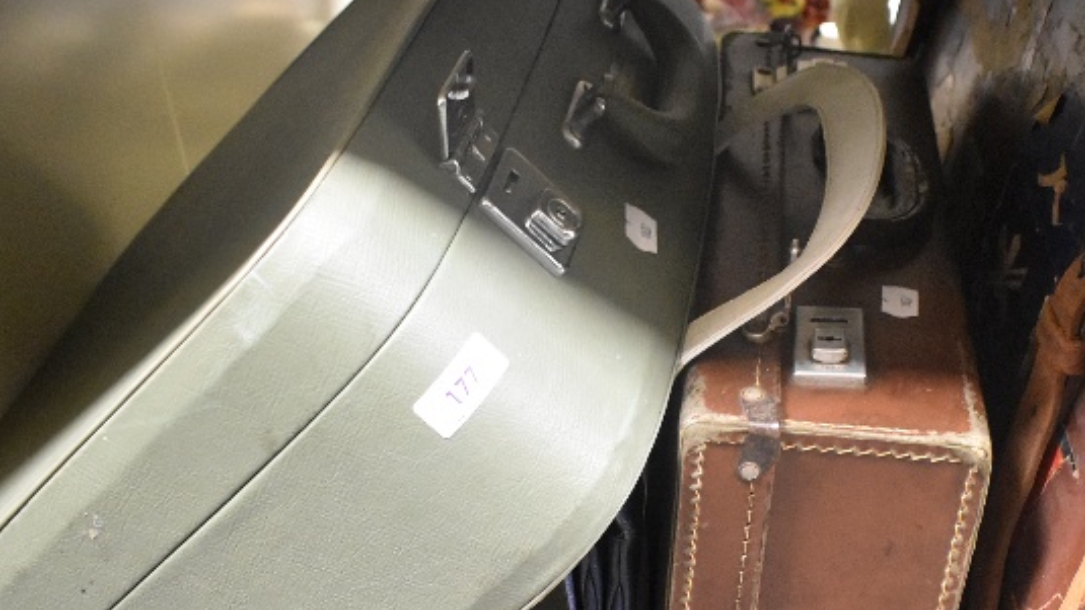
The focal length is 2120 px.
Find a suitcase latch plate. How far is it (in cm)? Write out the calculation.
Location: (532, 211)
Endpoints: (497, 163), (566, 264)
Size in the image = sqrt((566 - 497)**2 + (264 - 163)**2) = 122 px
Physical size ~ 5.1 cm
Distance from the camera = focal length * physical size / size in the image = 2120 * 5.1 / 122 = 88.6 cm
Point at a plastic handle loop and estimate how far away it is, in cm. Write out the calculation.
Location: (842, 189)
Endpoints: (684, 363), (858, 71)
Size in the image = sqrt((858 - 684)**2 + (363 - 71)**2) = 340 px
Physical size ~ 15.6 cm
Distance from the camera = focal length * physical size / size in the image = 2120 * 15.6 / 340 = 97.3 cm
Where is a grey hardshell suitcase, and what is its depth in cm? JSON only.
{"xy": [301, 428], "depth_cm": 80.8}
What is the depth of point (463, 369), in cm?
82.2
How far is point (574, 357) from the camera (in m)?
0.86
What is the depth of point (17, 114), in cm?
108.6
